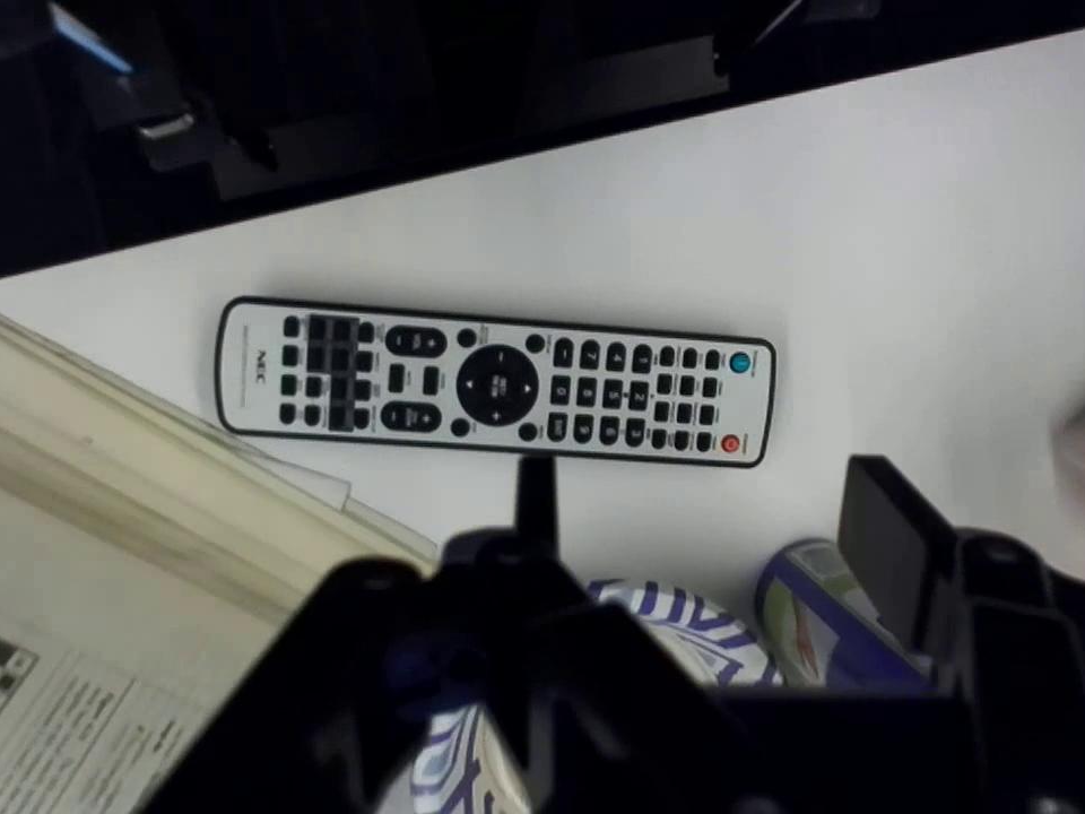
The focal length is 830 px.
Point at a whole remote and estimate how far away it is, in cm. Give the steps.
Pixel: (496, 381)
Edge pixels: (216, 363), (771, 404)
Apparent size = sqrt((771 - 216)**2 + (404 - 363)**2) = 557 px
True size ~ 20.8 cm
Distance = focal length * true size / apparent size = 830 * 20.8 / 557 = 31.0 cm
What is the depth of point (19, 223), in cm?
94.4
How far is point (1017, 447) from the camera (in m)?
0.36
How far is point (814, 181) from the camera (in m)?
0.33
